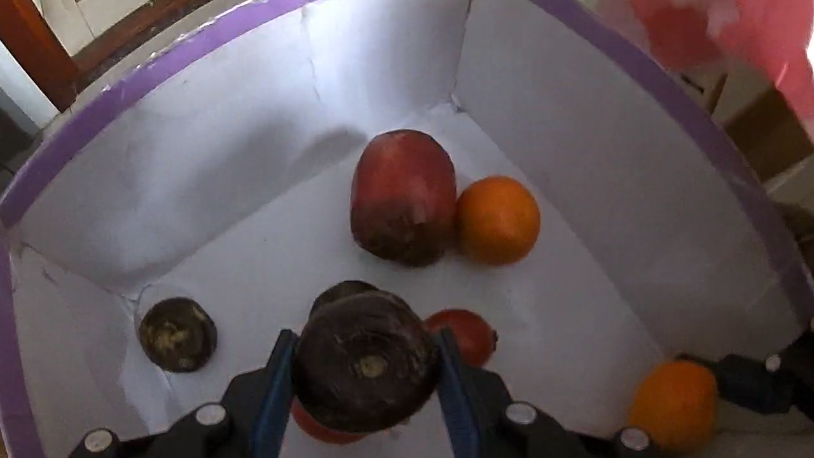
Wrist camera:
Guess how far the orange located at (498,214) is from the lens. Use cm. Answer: The estimated depth of the orange located at (498,214) from the camera is 18.5 cm.
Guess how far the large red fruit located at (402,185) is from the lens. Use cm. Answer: The estimated depth of the large red fruit located at (402,185) from the camera is 18.2 cm.
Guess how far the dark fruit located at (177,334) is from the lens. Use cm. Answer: The estimated depth of the dark fruit located at (177,334) from the camera is 18.0 cm.
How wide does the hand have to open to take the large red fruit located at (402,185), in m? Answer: The large red fruit located at (402,185) has a width of 0.052 m.
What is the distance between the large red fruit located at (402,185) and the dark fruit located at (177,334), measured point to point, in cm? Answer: From the large red fruit located at (402,185) to the dark fruit located at (177,334) it is 13.6 cm.
